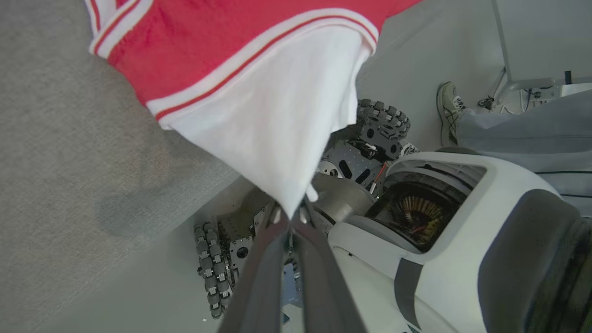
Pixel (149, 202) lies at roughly 0.207 m from the camera.
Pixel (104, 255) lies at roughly 0.191 m from the camera.
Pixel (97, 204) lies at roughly 0.183 m from the camera.
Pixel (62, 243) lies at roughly 0.172 m from the camera.
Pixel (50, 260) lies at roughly 0.169 m from the camera.
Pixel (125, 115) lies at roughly 0.185 m from the camera.
